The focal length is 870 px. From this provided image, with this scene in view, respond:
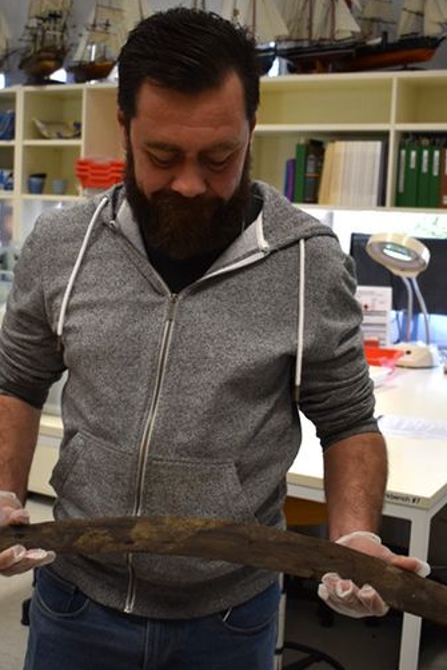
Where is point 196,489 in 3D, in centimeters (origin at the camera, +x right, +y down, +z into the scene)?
(-3, 20, 111)

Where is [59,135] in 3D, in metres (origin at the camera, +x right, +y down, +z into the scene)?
(-1.01, -1.23, 5.33)

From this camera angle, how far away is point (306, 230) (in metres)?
1.18

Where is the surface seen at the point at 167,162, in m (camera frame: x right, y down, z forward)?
(-0.07, -0.22, 1.11)

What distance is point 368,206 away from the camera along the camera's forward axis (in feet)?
14.0

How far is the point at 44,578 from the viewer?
4.06ft

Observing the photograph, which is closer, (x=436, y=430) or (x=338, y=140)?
(x=436, y=430)

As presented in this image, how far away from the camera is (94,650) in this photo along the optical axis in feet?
3.84

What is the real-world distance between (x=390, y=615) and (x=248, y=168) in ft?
7.97

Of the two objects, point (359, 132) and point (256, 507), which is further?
point (359, 132)

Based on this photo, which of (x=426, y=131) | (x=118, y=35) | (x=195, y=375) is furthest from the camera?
(x=118, y=35)

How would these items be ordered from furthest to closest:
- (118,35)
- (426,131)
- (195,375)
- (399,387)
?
(118,35), (426,131), (399,387), (195,375)

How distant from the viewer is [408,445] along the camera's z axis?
237cm

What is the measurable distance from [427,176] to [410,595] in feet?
11.2

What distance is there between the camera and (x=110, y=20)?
513 cm

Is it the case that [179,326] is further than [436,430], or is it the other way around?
[436,430]

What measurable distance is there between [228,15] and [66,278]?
3.76m

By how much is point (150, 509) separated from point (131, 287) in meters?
0.29

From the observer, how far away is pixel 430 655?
2955 millimetres

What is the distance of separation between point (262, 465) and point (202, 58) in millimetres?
525

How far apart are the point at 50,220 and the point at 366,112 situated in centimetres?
368

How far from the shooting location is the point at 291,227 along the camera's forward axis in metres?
1.18

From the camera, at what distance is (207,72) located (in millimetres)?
1055
